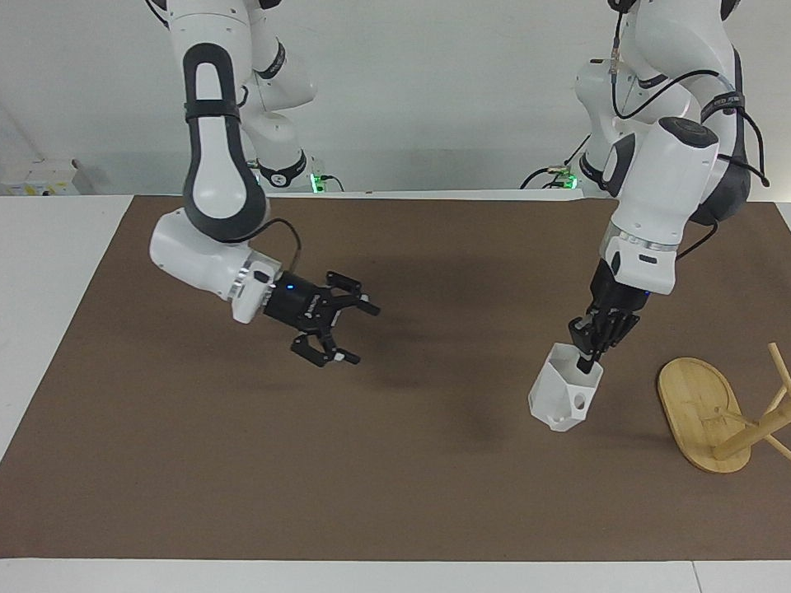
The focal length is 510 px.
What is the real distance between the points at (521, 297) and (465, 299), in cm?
12.0
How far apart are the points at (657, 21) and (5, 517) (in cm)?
123.1
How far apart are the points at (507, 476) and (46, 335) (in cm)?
93.1
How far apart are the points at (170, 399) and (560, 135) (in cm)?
153.0
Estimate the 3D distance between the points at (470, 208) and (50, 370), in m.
0.928
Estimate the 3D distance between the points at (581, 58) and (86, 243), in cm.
148.0
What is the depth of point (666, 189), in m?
0.583
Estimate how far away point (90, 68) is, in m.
1.571
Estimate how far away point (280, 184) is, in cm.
128.1
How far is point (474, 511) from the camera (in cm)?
82.7
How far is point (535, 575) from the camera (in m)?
0.773
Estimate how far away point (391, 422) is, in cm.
91.2
